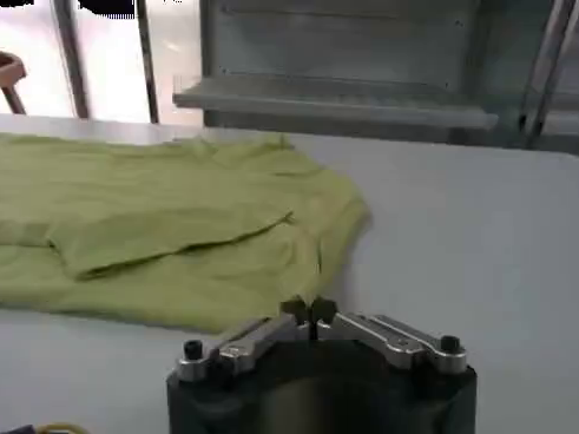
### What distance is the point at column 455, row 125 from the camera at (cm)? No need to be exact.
106

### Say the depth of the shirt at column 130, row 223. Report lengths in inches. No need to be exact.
12

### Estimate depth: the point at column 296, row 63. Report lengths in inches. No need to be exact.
55

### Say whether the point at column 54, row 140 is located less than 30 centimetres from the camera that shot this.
no

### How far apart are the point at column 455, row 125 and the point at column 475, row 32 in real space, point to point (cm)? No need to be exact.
44

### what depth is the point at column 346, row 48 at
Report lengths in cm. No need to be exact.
136

